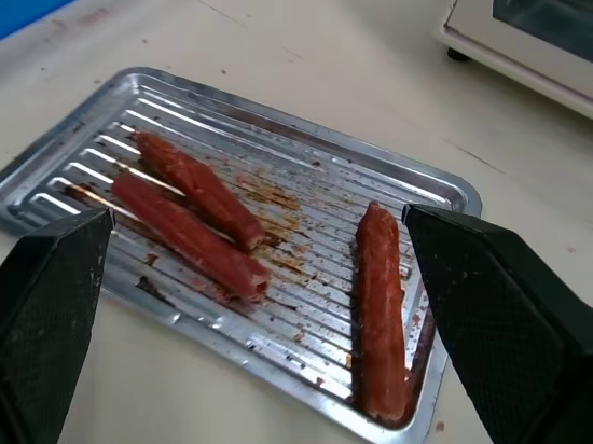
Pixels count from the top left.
Give an estimate of the overall length of the sausage @ (380, 310). 4 in.
Of the tray @ (97, 158) and the sausage @ (380, 310), which is a longer way from the camera? The tray.
How far from the tray @ (97, 158) is the sausage @ (380, 310)? 7 in.
